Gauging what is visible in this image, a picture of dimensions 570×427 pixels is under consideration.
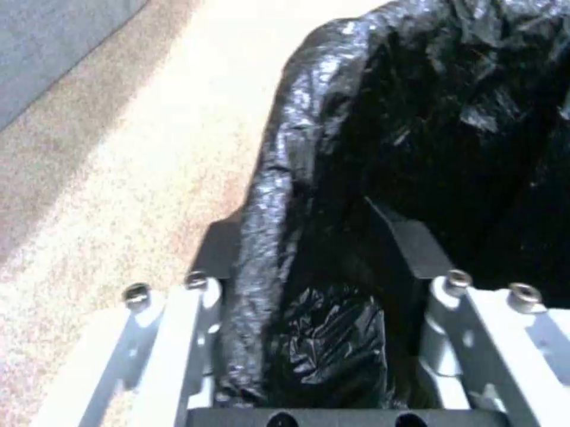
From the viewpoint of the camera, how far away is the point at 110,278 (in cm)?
29.4

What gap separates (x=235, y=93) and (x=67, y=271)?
246mm

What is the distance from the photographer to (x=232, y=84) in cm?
39.5

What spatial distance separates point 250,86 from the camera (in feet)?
1.31

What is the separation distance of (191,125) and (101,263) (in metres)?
0.16

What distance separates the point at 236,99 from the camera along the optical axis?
1.273ft

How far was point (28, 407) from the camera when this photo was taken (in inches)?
9.79

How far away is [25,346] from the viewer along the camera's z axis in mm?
264

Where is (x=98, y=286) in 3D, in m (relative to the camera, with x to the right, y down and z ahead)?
(-0.187, 0.053, 0.289)

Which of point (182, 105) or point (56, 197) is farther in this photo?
point (182, 105)

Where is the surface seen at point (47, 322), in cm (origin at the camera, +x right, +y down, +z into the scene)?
(-22.5, 7.5, 27.3)

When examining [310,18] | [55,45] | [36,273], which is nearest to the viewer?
[36,273]

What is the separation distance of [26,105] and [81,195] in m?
0.12

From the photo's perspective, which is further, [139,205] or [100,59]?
[100,59]

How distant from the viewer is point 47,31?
0.35 m

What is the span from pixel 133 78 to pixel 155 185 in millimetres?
125

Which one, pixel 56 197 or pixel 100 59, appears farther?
pixel 100 59

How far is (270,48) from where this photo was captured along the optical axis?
0.42m

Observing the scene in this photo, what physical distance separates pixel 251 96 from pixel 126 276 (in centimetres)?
22.6

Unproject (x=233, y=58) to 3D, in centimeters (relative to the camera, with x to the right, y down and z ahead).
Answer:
(-7.4, -16.6, 40.8)

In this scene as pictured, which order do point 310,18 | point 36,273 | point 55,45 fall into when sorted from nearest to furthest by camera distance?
point 36,273 < point 55,45 < point 310,18

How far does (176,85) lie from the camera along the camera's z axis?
380mm

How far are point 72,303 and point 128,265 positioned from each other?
2.14 inches
